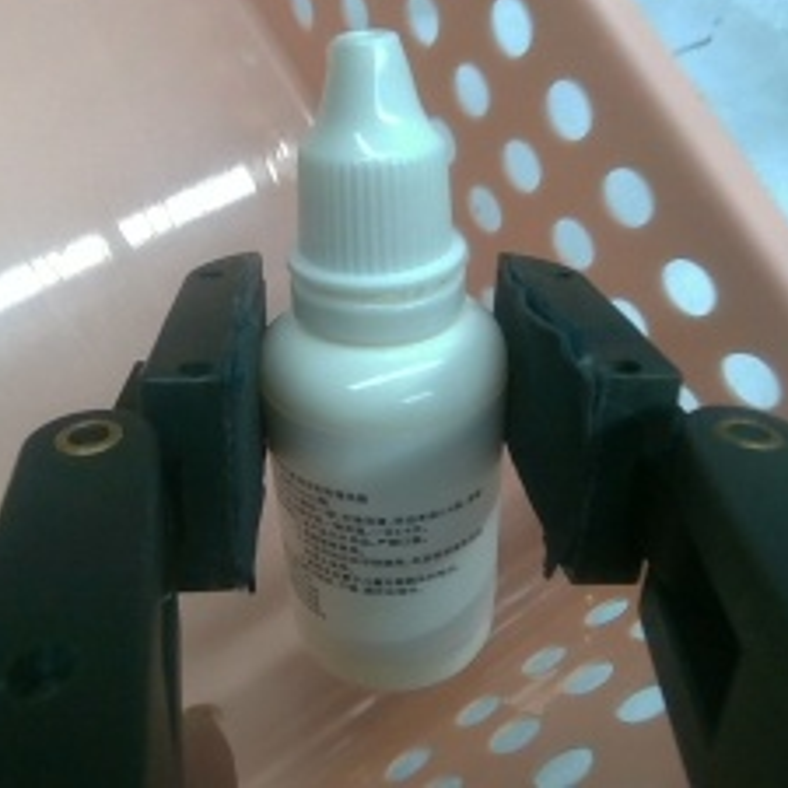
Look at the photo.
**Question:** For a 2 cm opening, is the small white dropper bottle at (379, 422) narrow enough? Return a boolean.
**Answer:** false

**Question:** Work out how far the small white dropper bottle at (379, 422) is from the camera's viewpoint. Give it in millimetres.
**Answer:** 92 mm

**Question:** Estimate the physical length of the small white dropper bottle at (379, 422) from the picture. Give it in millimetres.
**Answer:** 91 mm

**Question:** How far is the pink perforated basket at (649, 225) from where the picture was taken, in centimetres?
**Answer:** 10 cm

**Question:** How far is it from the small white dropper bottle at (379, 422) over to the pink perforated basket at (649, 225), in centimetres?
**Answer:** 5 cm

